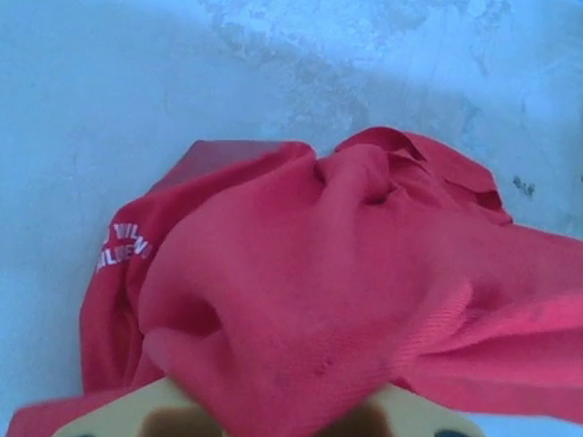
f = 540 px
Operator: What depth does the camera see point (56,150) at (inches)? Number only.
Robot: 12.7
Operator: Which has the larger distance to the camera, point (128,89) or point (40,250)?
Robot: point (128,89)
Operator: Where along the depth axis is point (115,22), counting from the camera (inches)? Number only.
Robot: 14.3
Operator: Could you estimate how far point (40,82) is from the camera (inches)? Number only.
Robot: 12.9
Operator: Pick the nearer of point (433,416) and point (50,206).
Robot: point (433,416)
